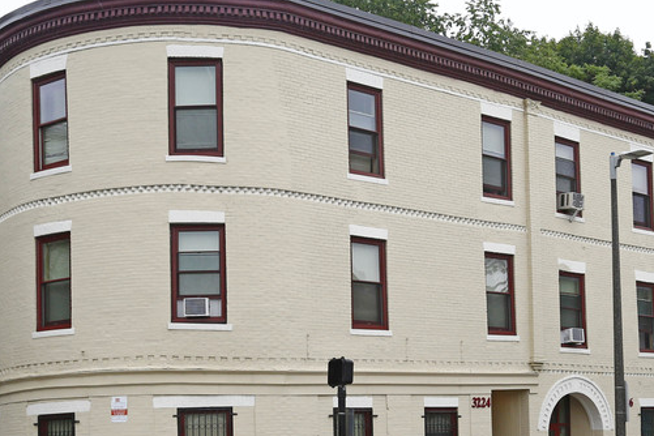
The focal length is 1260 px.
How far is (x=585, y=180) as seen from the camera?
2895 cm

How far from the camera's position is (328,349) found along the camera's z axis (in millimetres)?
23217

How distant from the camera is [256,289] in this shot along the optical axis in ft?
74.1

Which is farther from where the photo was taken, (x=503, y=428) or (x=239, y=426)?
(x=503, y=428)

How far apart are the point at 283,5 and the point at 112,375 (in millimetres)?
7234

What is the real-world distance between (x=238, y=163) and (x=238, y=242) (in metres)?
1.40

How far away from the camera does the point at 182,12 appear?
23054 mm

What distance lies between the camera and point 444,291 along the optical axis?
25349mm

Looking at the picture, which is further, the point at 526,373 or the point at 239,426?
the point at 526,373

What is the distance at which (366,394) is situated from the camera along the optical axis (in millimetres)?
23674

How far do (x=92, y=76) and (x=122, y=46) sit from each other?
79 cm

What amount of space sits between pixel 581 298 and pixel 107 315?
36.6 feet

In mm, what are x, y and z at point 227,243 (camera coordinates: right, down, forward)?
(-1733, 454, 22646)

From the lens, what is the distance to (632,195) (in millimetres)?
30417

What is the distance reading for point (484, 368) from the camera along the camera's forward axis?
84.4 feet

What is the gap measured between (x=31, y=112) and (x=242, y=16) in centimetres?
457

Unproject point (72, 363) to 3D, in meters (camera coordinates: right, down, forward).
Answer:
(-4.50, 2.60, 23.13)

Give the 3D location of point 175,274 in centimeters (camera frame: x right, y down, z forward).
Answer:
(-264, 100, 2264)

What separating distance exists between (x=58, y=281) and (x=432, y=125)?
7.90 m

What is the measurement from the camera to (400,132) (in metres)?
25.0
